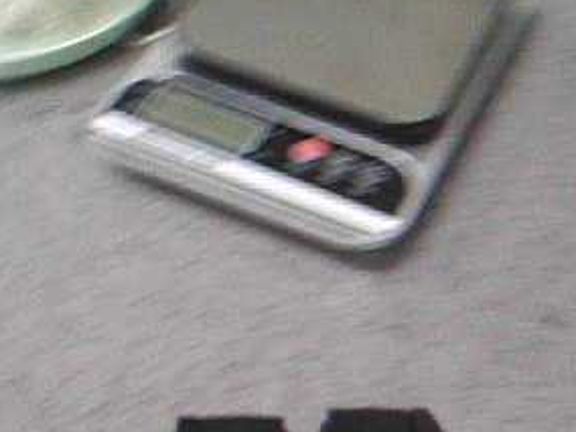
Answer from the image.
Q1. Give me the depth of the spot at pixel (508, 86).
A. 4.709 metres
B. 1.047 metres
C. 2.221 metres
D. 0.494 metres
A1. D

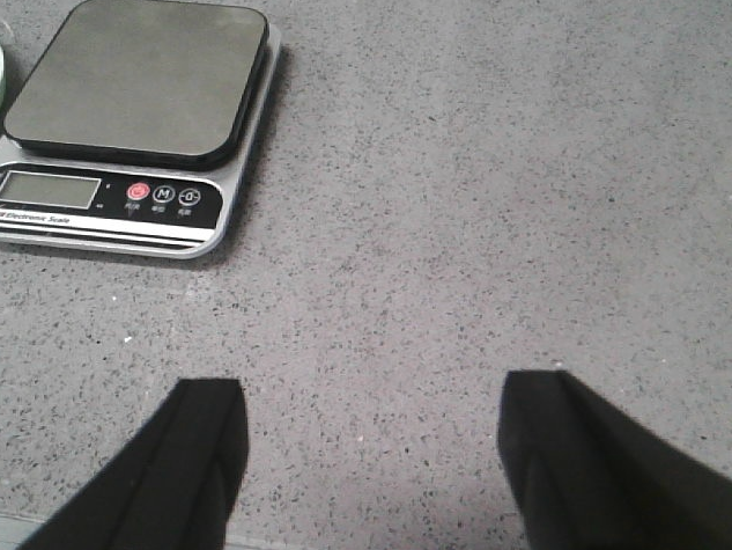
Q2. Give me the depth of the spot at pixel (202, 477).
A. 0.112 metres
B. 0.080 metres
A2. B

